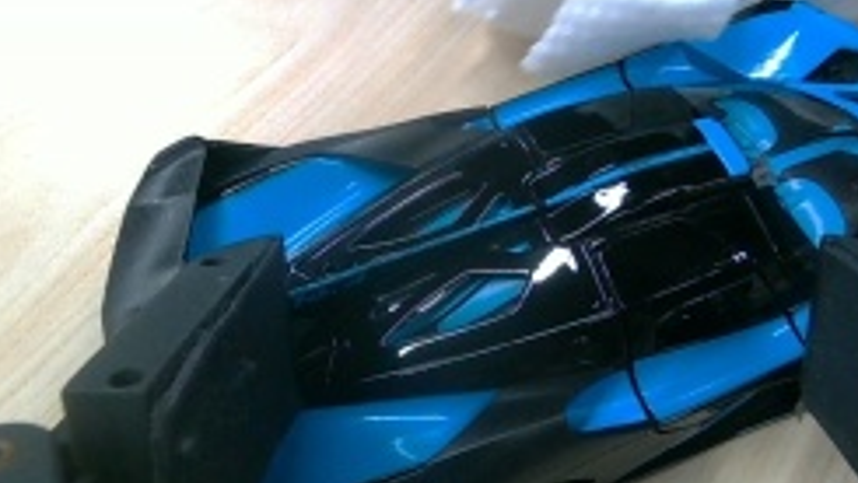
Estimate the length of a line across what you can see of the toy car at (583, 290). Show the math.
Physical size ≈ 5.4 cm
Endpoints: (538, 93), (627, 482)
Size in pixels = √((627 − 538)² + (482 − 93)²) = 399 px
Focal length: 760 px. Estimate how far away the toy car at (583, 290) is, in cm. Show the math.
Distance from the camera = focal length × physical size / size in pixels = 760 × 5.4 / 399 = 10.3 cm
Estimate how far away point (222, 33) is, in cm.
17.7
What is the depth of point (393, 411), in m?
0.085
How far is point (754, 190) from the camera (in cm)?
10.6
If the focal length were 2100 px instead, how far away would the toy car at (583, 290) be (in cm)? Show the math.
Distance from the camera = focal length × physical size / size in pixels = 2100 × 5.4 / 399 = 28.4 cm
